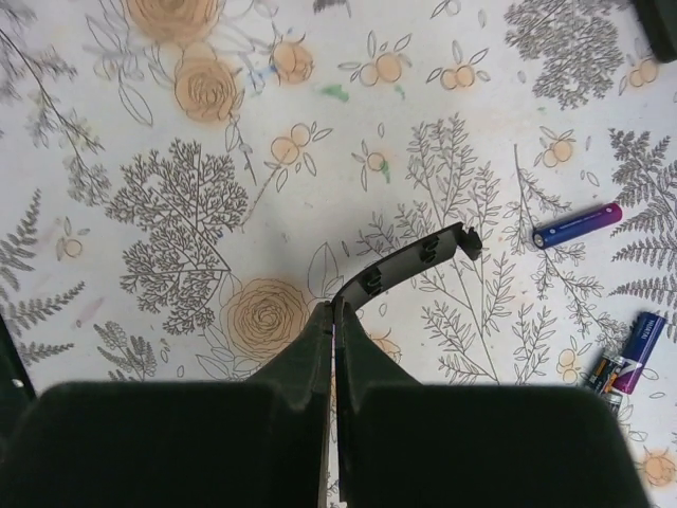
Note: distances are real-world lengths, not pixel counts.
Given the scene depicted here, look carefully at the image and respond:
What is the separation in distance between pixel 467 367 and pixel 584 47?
0.17m

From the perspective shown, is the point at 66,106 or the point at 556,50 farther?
the point at 556,50

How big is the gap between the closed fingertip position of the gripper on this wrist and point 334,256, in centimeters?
4.9

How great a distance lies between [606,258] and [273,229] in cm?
16.8

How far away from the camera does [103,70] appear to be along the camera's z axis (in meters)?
0.17

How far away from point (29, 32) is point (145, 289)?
0.12 meters

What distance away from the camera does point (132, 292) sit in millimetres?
184

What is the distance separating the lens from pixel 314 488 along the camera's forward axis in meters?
0.07

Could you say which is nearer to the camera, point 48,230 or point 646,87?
point 48,230

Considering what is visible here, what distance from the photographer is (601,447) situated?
0.03 meters

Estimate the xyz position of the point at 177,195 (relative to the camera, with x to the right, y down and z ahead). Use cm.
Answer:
(-7.1, -2.8, 18.3)

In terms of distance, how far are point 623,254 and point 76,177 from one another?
26.3cm

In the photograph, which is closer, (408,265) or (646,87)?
(408,265)

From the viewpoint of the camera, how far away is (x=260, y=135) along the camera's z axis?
7.28 inches

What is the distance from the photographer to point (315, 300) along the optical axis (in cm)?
19.5

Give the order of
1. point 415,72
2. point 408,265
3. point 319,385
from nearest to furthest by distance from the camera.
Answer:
point 319,385 < point 408,265 < point 415,72

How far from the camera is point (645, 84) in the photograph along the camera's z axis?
0.20 metres

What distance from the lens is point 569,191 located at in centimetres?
20.5

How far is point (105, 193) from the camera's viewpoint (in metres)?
0.18

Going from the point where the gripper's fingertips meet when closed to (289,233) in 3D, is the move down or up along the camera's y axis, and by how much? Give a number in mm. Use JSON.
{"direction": "up", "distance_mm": 31}

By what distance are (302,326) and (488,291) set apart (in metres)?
0.09

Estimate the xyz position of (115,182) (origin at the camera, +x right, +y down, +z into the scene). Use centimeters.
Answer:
(-9.7, -3.3, 17.9)

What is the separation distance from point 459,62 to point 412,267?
10.3 centimetres

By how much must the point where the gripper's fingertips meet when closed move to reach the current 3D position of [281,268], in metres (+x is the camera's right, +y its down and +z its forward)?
(-0.025, -0.015, 0.042)

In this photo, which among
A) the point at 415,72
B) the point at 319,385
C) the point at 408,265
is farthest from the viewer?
the point at 415,72

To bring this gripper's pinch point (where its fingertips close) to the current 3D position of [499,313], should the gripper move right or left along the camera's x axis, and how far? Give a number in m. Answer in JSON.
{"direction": "right", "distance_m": 0.081}

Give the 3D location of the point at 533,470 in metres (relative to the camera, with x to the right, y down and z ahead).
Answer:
(0.014, 0.016, 0.030)
